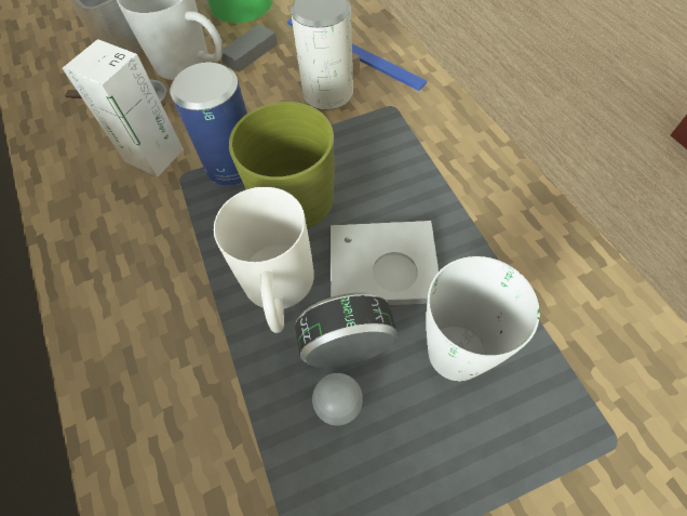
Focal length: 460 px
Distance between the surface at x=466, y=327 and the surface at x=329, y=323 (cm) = 14.7
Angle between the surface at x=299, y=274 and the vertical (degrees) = 1
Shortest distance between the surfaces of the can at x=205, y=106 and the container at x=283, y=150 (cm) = 0.8
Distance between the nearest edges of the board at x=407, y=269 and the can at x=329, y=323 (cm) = 2.0
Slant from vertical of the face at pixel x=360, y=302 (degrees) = 69
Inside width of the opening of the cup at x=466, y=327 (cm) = 7.6
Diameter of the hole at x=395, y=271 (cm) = 4.5
